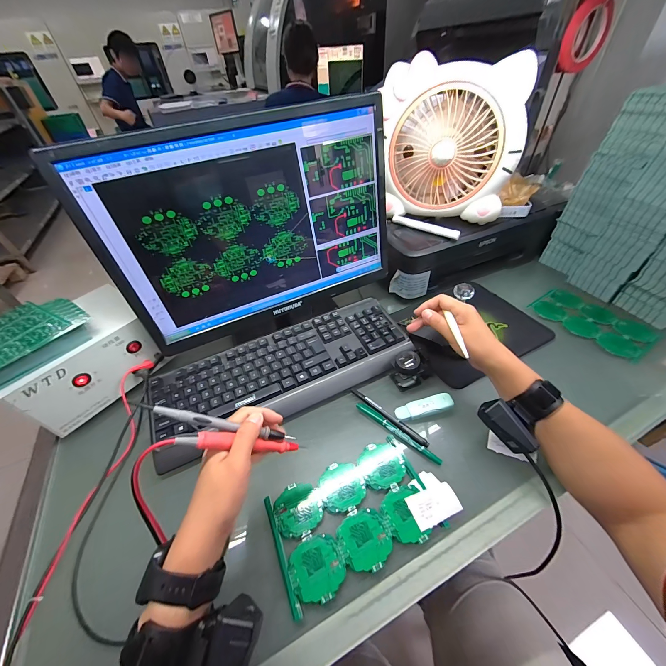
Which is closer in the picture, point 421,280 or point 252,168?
point 421,280

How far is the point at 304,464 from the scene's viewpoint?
0.397 m

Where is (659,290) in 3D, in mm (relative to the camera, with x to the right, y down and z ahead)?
(578, -74, 503)

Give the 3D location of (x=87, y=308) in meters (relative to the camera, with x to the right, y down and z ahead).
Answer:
(-0.392, -0.039, 0.455)

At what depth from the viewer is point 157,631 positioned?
21.0 centimetres

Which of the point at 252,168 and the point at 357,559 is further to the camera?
the point at 252,168

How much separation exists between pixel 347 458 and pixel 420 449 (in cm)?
10.1

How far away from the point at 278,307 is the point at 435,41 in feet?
7.986

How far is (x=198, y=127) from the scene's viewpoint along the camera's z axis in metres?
0.359

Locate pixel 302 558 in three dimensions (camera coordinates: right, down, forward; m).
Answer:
(-0.034, 0.249, 0.314)

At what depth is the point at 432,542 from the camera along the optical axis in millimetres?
322

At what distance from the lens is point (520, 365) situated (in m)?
0.364

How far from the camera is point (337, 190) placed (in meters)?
0.458

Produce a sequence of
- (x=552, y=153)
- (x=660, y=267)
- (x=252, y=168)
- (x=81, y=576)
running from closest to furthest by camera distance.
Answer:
(x=81, y=576), (x=660, y=267), (x=252, y=168), (x=552, y=153)

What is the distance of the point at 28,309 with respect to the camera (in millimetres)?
432

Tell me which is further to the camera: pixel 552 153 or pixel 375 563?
pixel 552 153

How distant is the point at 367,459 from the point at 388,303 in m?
0.374

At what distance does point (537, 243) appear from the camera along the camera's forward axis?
0.689m

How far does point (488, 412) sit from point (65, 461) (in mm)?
629

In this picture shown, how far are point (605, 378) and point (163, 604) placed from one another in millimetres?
656

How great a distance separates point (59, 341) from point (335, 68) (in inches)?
100.88

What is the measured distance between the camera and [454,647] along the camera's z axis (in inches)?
17.74

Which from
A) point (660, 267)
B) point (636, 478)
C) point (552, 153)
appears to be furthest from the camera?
point (552, 153)
